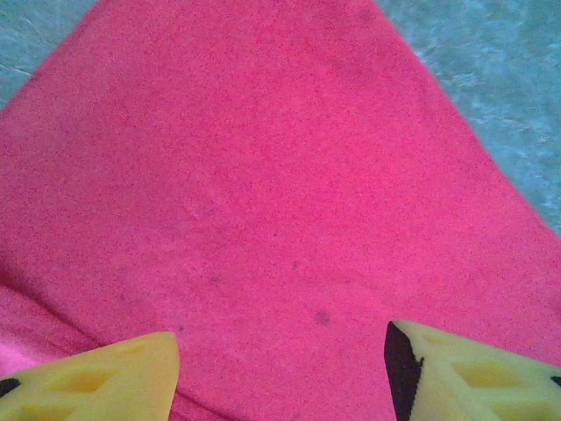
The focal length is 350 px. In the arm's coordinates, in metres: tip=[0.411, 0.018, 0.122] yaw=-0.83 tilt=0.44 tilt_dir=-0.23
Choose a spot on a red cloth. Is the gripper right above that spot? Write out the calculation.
Red cloth: at (246, 177)
Where the gripper would land: (212, 237)
Error right in the image: about 0.020 m
Error up in the image: about 0.033 m
Image right, in the arm's axes = (cos(yaw), sin(yaw)) = (cos(-0.83), sin(-0.83)) = (0.675, -0.738)
Image up, in the arm's axes = (-sin(yaw), cos(yaw)) = (0.738, 0.675)
Move = error right * image right + error up * image up = 0.020 * (0.675, -0.738) + 0.033 * (0.738, 0.675) = (0.038, 0.008) m
Goal = tip + move = (0.411, 0.018) + (0.038, 0.008) = (0.449, 0.026) m
Distance to move = sqrt(0.038^2 + 0.008^2) = 0.039 m
Lined up (within 0.02 m)? 0.039 >= 0.02, so no
